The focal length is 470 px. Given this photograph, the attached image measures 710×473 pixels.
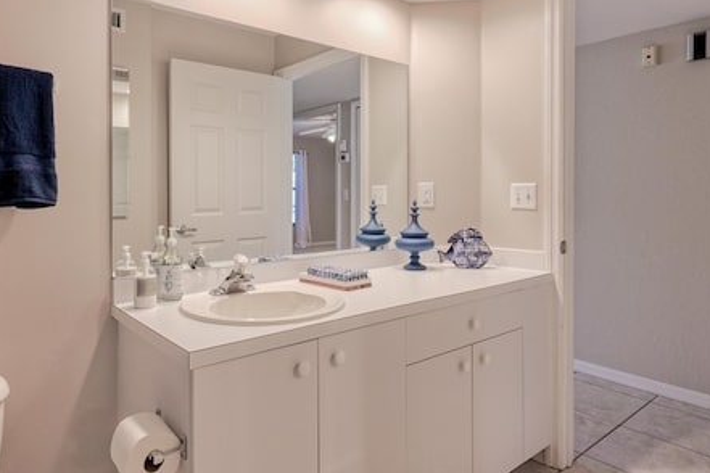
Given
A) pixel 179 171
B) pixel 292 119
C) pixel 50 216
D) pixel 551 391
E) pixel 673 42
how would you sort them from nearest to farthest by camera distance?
pixel 50 216 < pixel 179 171 < pixel 292 119 < pixel 551 391 < pixel 673 42

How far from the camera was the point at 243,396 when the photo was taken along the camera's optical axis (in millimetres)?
1121

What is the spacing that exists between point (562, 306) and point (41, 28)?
219cm

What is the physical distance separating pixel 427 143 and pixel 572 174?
24.9 inches

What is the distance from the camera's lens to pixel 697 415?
9.31 feet

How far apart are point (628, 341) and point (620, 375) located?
23 cm

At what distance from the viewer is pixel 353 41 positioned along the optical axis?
202cm

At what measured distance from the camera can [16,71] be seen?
1.10 metres

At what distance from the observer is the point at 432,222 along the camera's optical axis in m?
2.36

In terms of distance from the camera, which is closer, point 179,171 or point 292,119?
point 179,171

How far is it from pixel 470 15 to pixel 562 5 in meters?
0.40

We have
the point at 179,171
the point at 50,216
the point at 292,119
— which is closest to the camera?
the point at 50,216

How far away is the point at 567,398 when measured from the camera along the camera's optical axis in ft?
7.33

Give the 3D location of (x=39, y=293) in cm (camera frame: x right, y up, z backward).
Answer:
(-88, -16, -123)

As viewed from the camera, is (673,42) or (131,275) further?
(673,42)

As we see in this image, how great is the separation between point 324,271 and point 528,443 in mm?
1090

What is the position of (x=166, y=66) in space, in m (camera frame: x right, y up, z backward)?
(-0.64, 0.57, -1.48)

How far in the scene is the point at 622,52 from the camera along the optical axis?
9.94 ft

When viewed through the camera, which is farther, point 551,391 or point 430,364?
point 551,391

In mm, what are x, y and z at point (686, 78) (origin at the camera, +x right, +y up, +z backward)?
(1819, 896, -2830)

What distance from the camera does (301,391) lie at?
1.23m

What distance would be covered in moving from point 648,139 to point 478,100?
130 cm

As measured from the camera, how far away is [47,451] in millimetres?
1277
